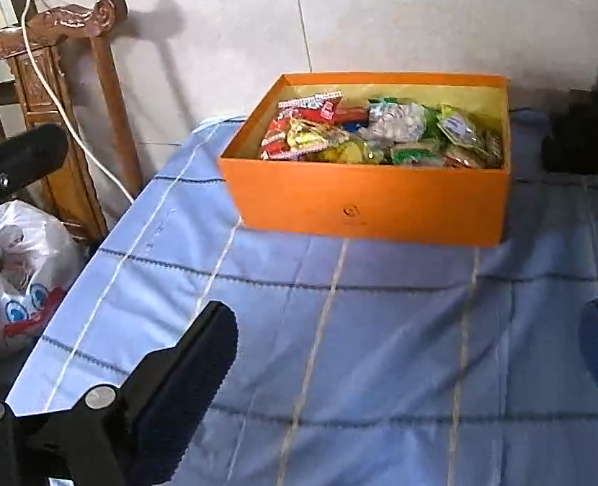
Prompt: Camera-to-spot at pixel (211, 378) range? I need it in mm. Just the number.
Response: 103

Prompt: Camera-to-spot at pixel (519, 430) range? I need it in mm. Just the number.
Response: 341

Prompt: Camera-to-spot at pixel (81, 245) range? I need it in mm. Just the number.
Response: 957

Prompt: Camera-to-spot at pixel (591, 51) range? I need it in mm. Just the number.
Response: 476

